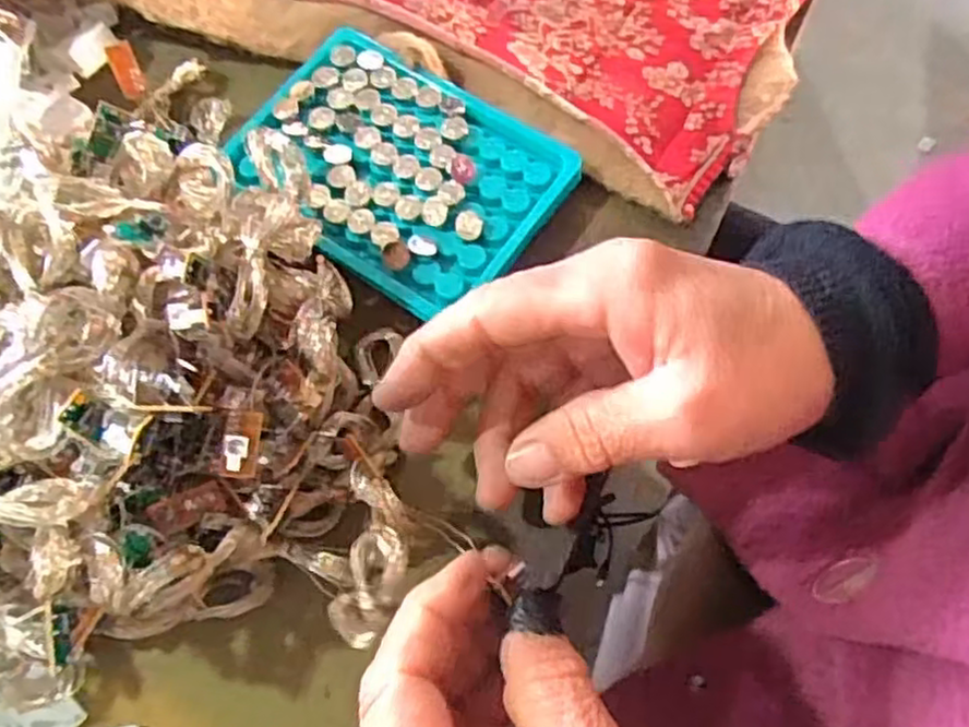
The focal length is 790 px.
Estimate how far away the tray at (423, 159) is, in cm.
33.1
